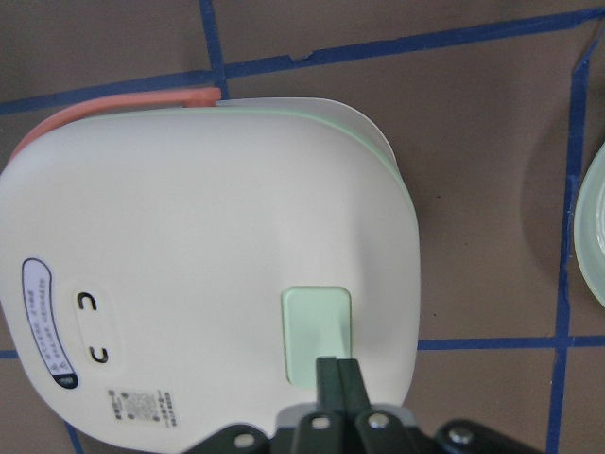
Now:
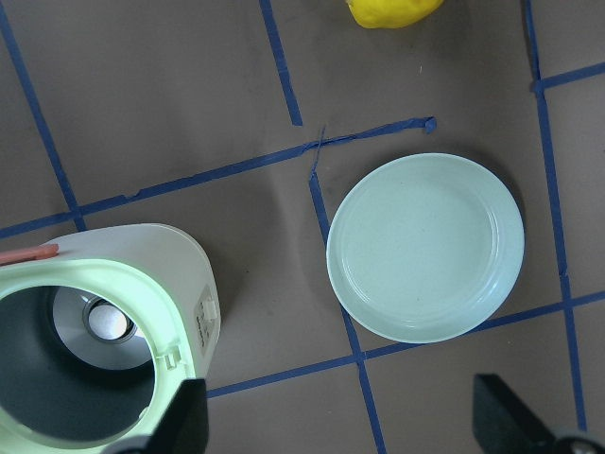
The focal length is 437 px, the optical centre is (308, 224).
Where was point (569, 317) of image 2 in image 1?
out of view
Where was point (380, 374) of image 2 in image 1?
[585, 369]
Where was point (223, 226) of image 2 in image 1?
[421, 124]
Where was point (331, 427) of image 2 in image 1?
[493, 420]
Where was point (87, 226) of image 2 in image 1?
[230, 94]
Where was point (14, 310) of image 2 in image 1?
hidden
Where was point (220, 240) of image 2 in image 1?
[412, 144]
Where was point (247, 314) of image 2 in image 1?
[421, 255]
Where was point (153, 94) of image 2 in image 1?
out of view
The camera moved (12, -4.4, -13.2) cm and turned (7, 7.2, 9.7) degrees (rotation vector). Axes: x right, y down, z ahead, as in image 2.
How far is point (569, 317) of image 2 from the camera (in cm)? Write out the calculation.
In image 1: out of view, so can't triangulate
Depth ≈ 48.9 cm
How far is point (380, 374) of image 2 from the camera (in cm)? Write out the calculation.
In image 1: (585, 369)
Lens distortion: small
Without the rotation = (585, 369) rotated by (-7, -7.2, -9.7) degrees = (546, 374)
Disparity in x = 546 − 380 = 166 px
Pixels from centre = 546 − 308 = 238 px
Depth = (focal length × move right − pixels from centre × move ahead) / disparity = (437 × 12 − 238 × (-13.2)) / 166 = (5244 − (-3141.6)) / 166 = 8385.6 / 166 = 50.5 cm
